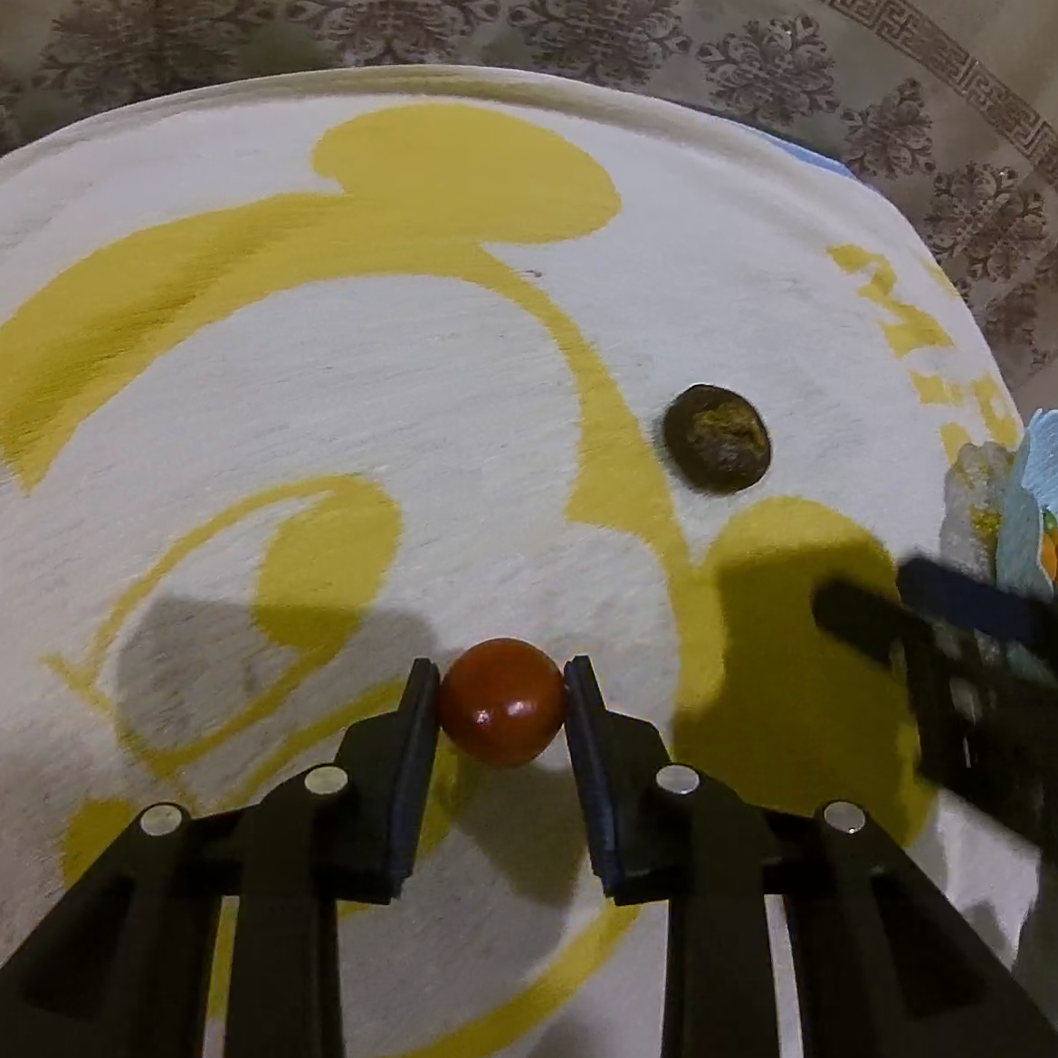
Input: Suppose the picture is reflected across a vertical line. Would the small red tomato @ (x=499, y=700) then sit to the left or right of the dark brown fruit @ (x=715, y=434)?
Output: right
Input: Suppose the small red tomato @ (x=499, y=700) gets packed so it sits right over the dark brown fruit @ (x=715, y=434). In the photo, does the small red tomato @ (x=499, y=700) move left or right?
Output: right
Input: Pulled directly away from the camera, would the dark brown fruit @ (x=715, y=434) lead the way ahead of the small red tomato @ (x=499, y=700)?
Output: yes
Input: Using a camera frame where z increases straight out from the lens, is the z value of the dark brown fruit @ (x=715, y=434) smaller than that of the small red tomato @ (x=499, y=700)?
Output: no
